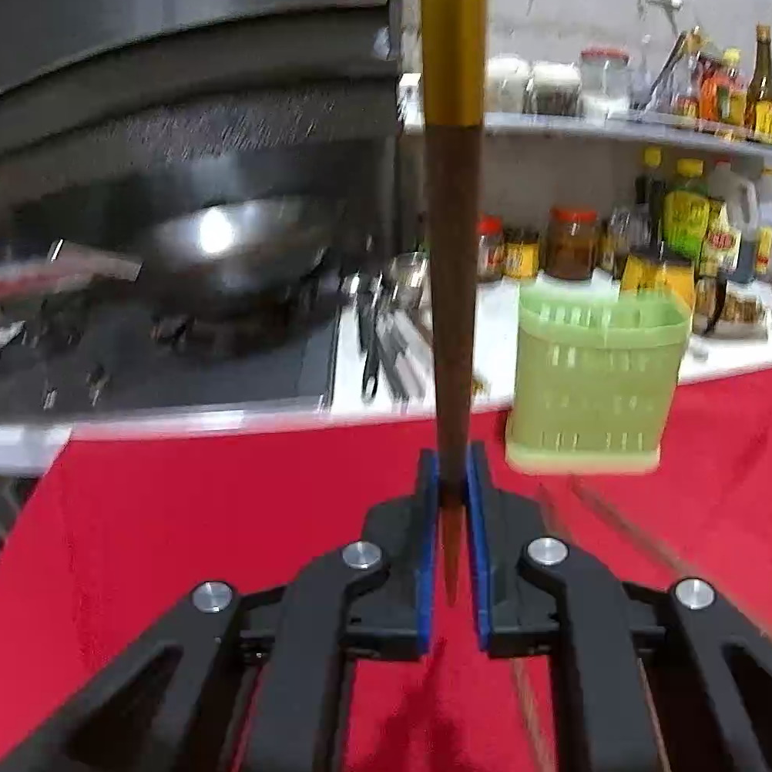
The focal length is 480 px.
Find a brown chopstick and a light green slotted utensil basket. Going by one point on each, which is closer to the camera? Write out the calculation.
Brown chopstick: pixel (452, 292), depth ≈ 5.8 cm
Light green slotted utensil basket: pixel (595, 388), depth ≈ 35.9 cm
Comparison: 5.8 < 35.9
Closer: brown chopstick
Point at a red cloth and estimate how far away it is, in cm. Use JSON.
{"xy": [217, 523], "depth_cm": 32.4}
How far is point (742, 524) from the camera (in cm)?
31.1
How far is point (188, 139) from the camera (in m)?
0.677
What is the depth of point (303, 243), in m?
0.523
